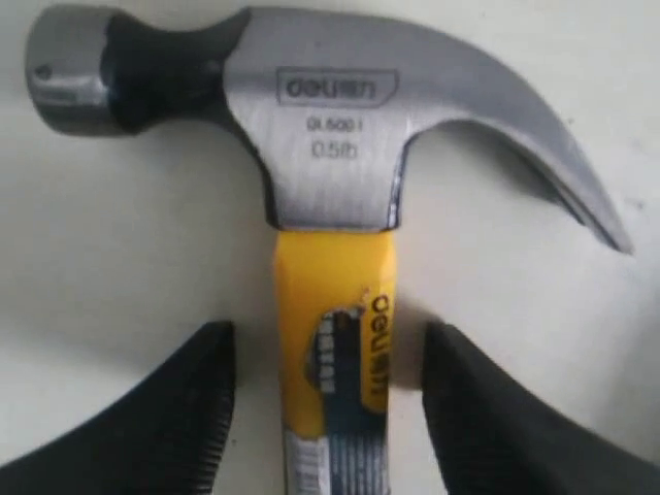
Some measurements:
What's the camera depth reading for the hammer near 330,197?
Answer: About 9 cm.
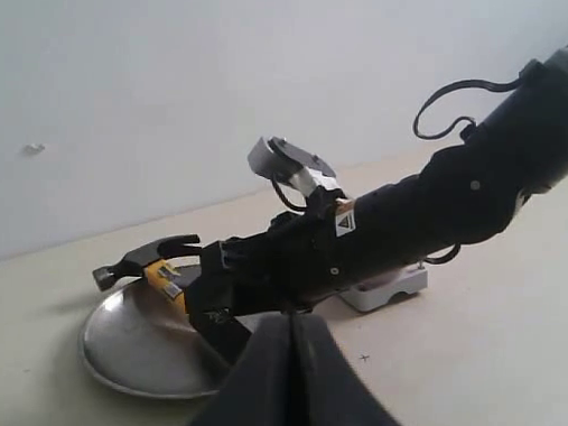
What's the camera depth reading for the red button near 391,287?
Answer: About 53 cm.
